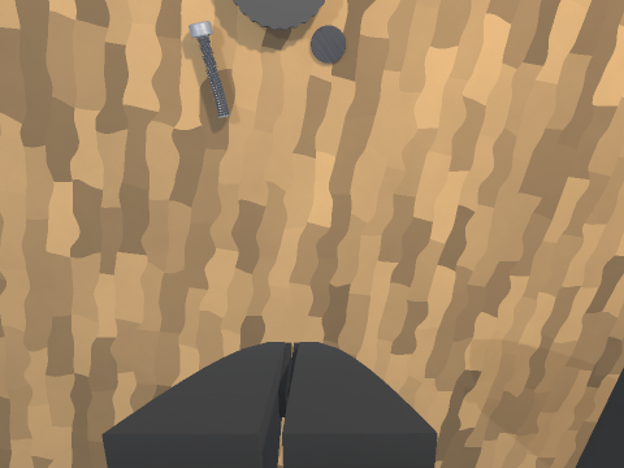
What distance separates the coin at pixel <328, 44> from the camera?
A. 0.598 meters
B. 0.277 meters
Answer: B.
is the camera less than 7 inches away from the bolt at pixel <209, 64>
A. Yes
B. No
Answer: B.
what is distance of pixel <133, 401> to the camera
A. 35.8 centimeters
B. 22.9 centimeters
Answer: A.
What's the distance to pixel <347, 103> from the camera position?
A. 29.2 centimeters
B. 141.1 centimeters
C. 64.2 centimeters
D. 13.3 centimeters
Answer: A.
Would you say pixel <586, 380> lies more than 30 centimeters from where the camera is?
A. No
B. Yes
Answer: B.
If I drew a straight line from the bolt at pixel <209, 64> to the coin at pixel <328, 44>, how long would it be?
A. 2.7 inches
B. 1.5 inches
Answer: A.
